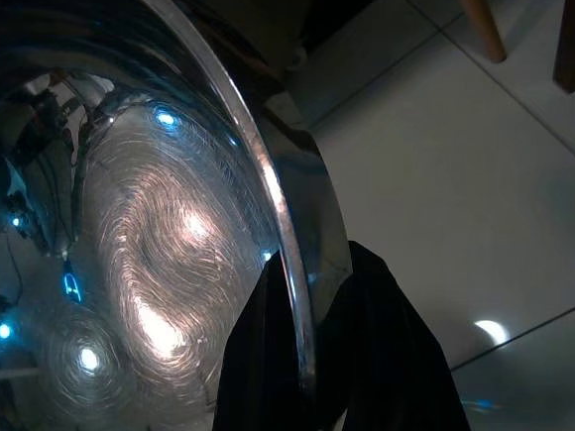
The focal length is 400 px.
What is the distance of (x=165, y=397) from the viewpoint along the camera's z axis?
0.135 m

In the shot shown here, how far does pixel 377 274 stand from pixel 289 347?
23 millimetres

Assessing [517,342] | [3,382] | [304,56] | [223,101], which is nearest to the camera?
[223,101]

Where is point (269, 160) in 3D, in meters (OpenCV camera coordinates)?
(-0.003, -0.009, 0.065)

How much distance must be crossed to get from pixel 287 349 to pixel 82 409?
11.8 centimetres

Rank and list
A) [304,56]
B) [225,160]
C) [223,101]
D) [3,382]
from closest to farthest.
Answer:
1. [223,101]
2. [225,160]
3. [3,382]
4. [304,56]

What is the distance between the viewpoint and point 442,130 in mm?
793

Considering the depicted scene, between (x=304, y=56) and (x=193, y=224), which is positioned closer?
(x=193, y=224)

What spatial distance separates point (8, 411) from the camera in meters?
0.151

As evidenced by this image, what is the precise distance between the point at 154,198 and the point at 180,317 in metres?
0.039

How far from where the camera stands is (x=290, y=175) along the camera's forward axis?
0.069 metres

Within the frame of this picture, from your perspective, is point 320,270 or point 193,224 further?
point 193,224

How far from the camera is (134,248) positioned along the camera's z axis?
0.442ft

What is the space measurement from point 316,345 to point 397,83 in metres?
0.886

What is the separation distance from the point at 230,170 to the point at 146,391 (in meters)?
0.085

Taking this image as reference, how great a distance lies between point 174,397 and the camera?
133 millimetres

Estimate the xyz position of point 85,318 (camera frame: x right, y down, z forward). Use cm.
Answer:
(-7.4, 3.8, 14.7)

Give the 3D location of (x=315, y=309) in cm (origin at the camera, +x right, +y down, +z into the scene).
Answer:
(0.5, 1.6, 6.8)

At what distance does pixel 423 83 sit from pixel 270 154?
2.849ft

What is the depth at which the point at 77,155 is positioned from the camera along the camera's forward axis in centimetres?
13.8

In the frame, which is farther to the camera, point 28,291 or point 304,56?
point 304,56

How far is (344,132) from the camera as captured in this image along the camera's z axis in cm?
88.7

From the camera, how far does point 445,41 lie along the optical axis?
0.846 m
